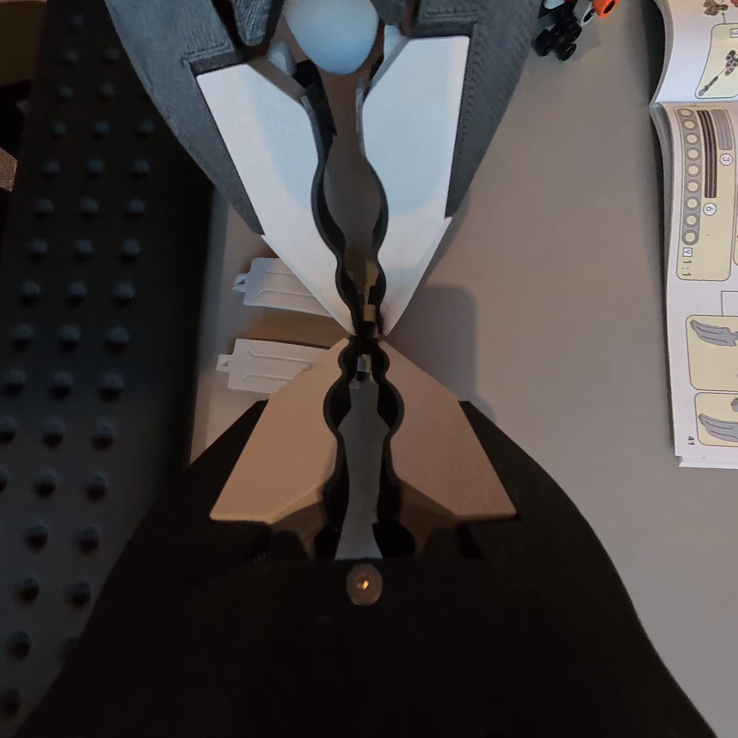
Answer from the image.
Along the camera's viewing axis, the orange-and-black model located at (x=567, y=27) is 16.3 cm out.
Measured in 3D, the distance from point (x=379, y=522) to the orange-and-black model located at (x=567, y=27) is 27.2 cm.
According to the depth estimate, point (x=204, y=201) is 16.5 cm from the camera.
